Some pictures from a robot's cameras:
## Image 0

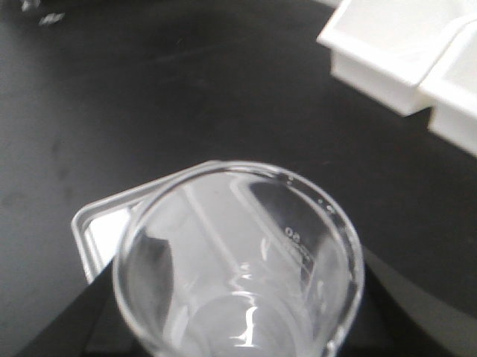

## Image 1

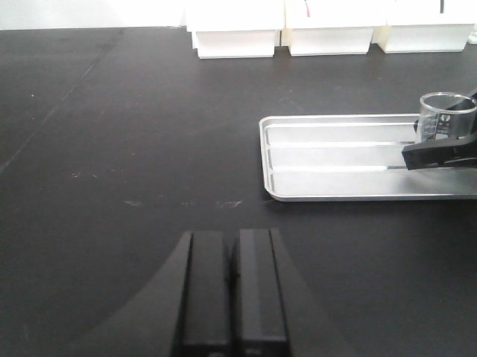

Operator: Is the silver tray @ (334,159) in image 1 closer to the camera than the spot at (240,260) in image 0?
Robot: nope
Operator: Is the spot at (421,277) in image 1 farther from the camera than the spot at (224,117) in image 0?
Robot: nope
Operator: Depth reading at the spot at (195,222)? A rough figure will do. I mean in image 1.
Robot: 32 cm
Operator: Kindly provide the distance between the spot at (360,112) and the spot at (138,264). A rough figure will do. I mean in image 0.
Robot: 44 cm
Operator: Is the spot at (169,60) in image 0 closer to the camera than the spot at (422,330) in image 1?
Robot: nope
